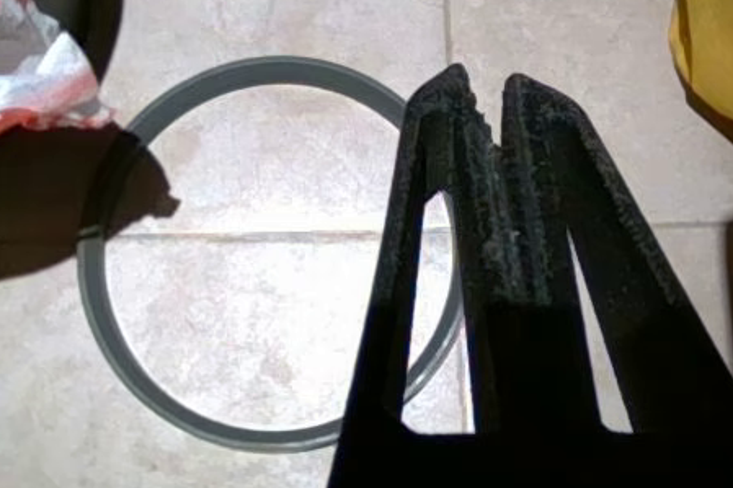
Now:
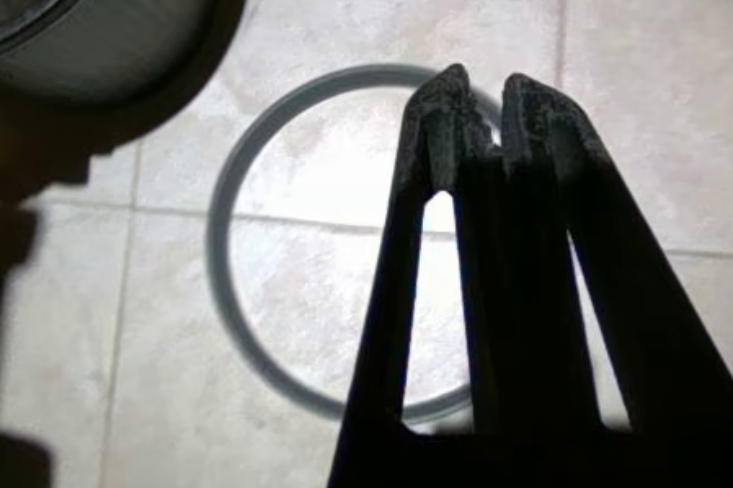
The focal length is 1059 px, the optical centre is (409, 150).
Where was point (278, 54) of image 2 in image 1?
[146, 62]
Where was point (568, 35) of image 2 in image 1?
[454, 15]
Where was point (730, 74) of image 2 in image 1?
[624, 41]
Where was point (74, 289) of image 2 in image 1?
out of view
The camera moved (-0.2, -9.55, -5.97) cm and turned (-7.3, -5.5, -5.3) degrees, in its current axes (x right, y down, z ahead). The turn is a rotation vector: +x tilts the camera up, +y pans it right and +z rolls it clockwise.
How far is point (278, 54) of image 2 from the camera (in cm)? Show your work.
In image 1: (146, 62)
Lens distortion: small
Without the rotation = (146, 62) rotated by (7.3, 5.5, 5.3) degrees = (263, -93)
Shift in y = -93 - 54 = -147 px
Pixels from centre = -93 - 150 = -243 px
Depth = (focal length * move down - pixels from centre * move ahead) / shift = (1059 * (-9.55) - (-243) * (-5.97)) / (-147) = (-10113.45 - 1450.71) / (-147) = -11564.16 / (-147) = 78.7 cm
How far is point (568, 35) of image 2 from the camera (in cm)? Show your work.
In image 1: (454, 15)
Lens distortion: small
Without the rotation = (454, 15) rotated by (7.3, 5.5, 5.3) degrees = (578, -117)
Shift in y = -117 - 35 = -152 px
Pixels from centre = -117 - 150 = -267 px
Depth = (focal length * move down - pixels from centre * move ahead) / shift = (1059 * (-9.55) - (-267) * (-5.97)) / (-152) = (-10113.45 - 1593.99) / (-152) = -11707.44 / (-152) = 77.0 cm
